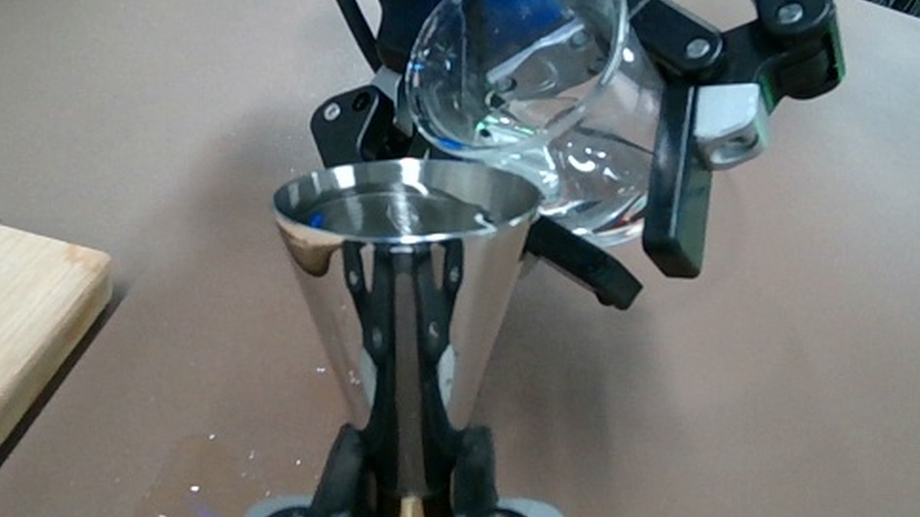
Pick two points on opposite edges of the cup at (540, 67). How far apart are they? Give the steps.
Real size ≈ 6.7 cm
Endpoints: (440, 5), (653, 138)
Size in the image = √((653 - 440)² + (138 - 5)²) = 251 px
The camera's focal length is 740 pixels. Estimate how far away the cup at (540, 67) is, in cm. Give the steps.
Depth = focal length · real size / size in the image = 740 · 6.7 / 251 = 19.8 cm
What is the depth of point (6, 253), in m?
0.23
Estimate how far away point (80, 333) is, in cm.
22.7
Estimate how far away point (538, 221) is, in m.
0.19
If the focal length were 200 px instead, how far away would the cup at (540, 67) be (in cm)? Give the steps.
Depth = focal length · real size / size in the image = 200 · 6.7 / 251 = 5.3 cm
